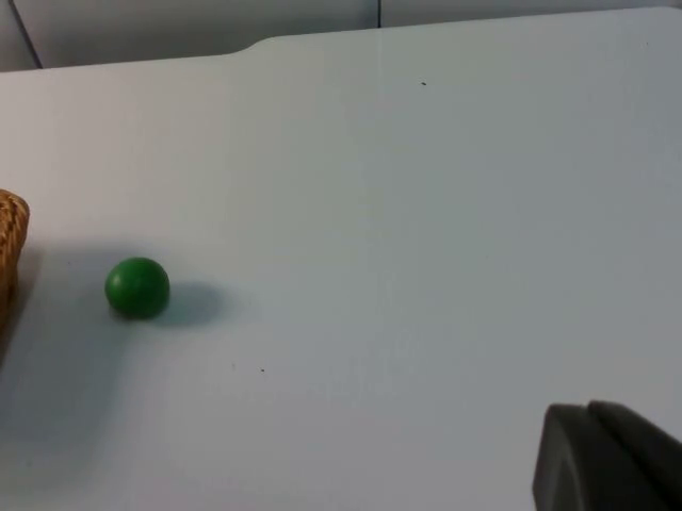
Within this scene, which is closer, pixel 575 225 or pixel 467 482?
pixel 467 482

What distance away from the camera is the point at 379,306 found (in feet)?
1.548

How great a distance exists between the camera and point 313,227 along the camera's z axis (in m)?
0.529

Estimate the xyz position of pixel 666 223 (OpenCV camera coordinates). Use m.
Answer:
(0.257, -0.040, 0.516)

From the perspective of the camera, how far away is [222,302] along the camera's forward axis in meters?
0.481

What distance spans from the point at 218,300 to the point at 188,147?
7.60 inches

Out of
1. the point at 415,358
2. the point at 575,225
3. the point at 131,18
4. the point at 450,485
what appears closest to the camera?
the point at 450,485

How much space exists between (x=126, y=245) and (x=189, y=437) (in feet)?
0.615

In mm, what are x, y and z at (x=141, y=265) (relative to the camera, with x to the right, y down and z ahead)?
(-141, -6, 462)

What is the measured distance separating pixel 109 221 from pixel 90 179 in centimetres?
6.3

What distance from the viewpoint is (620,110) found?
2.023 feet

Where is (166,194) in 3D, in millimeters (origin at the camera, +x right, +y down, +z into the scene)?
(-150, -69, 564)

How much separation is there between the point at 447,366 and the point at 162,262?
0.771 feet

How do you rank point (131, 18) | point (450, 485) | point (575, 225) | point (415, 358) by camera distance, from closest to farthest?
point (450, 485) < point (415, 358) < point (575, 225) < point (131, 18)

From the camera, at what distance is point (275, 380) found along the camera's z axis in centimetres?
43.4

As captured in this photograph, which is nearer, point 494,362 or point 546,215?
point 494,362

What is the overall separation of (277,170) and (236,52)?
21.2 centimetres

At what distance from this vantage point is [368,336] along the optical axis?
454mm

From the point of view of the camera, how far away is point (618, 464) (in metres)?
0.095

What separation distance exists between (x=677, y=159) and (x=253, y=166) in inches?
14.58

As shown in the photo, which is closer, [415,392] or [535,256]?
[415,392]

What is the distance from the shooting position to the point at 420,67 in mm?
679

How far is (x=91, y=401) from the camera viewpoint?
430mm
